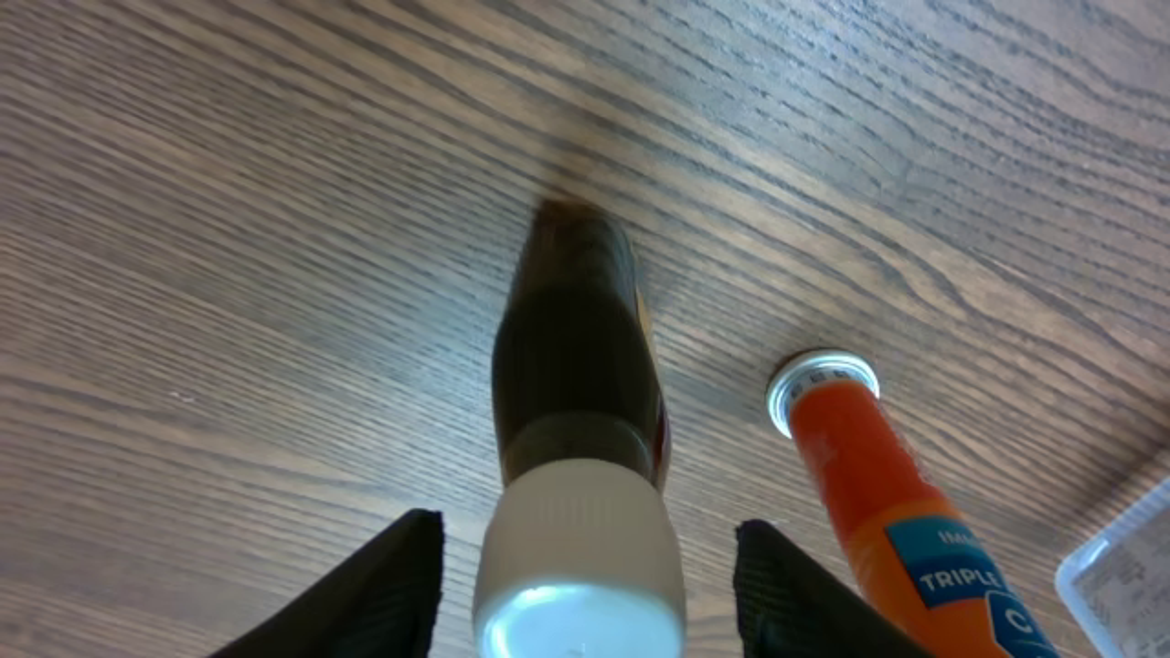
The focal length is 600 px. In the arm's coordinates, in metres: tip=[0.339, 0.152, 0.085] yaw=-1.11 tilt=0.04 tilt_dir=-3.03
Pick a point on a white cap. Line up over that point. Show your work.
White cap: at (578, 583)
Going straight down, the gripper lands at: (590, 296)
Error right in the picture: about 0.000 m
Error up in the picture: about 0.015 m, after correcting for the viewing angle (in raw pixels, the point is below the landing spot)
Picture right, in the arm's axes = (cos(yaw), sin(yaw)) = (cos(-1.11), sin(-1.11)) = (0.445, -0.896)
Picture up, in the arm's axes = (-sin(yaw), cos(yaw)) = (0.896, 0.445)
Move = error right * picture right + error up * picture up = 0.000 * (0.445, -0.896) + 0.015 * (0.896, 0.445) = (0.013, 0.007) m
New position = tip + move = (0.339, 0.152) + (0.013, 0.007) = (0.352, 0.159) m
Distance to move = sqrt(0.013^2 + 0.007^2) = 0.015 m
Lined up before the move (within 0.02 m)? 0.015 < 0.02, so yes
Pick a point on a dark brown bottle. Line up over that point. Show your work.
Dark brown bottle: at (578, 404)
Going straight down, the gripper lands at: (590, 296)
Error right in the picture: about -0.001 m
Error up in the picture: about 0.018 m, after correcting for the viewing angle (in raw pixels, the point is below the landing spot)
Picture right, in the arm's axes = (cos(yaw), sin(yaw)) = (cos(-1.11), sin(-1.11)) = (0.445, -0.896)
Picture up, in the arm's axes = (-sin(yaw), cos(yaw)) = (0.896, 0.445)
Move = error right * picture right + error up * picture up = -0.001 * (0.445, -0.896) + 0.018 * (0.896, 0.445) = (0.016, 0.009) m
New position = tip + move = (0.339, 0.152) + (0.016, 0.009) = (0.355, 0.161) m
Distance to move = sqrt(0.016^2 + 0.009^2) = 0.018 m
Lined up before the move (within 0.02 m)? 0.018 < 0.02, so yes
